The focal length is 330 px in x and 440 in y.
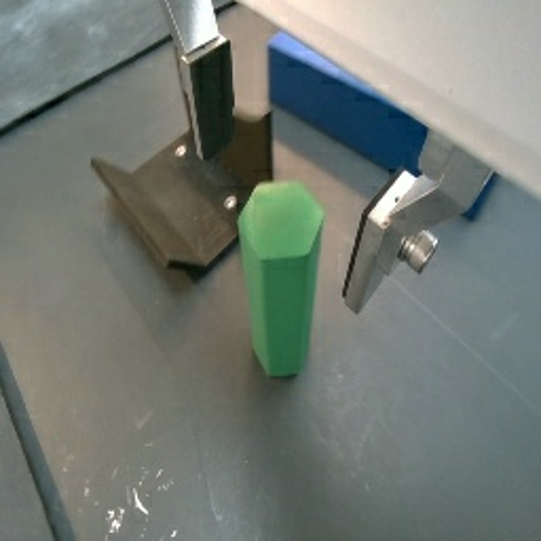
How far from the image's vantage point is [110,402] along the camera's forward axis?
0.223m

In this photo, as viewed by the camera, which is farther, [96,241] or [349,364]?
[96,241]

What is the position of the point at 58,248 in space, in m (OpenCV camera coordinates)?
(-0.181, -0.014, 0.287)

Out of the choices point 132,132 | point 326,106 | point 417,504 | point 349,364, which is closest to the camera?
point 417,504

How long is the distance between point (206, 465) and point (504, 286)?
23.9 cm

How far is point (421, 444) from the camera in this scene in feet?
0.665

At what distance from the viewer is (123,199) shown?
258mm

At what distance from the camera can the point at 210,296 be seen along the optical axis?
0.846ft

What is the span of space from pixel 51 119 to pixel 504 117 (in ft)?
1.445

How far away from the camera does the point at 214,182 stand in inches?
12.03

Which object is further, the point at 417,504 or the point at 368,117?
the point at 368,117

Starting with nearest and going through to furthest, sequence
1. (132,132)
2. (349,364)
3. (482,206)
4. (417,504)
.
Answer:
(417,504), (349,364), (482,206), (132,132)

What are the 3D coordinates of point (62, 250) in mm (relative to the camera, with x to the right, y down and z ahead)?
(-177, -13, 286)

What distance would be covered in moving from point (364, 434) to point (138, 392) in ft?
0.498

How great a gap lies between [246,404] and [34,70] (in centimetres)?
38.0

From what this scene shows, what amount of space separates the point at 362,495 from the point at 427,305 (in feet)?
0.382

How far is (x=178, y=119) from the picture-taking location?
0.363 metres

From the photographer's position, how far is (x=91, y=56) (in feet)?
1.311

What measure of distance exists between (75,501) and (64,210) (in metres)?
0.198

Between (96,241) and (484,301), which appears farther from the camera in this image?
(96,241)

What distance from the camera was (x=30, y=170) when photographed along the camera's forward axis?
336 mm

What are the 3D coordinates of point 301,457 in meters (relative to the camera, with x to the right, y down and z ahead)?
(0.023, 0.087, 0.203)

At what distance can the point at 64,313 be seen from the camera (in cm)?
25.6
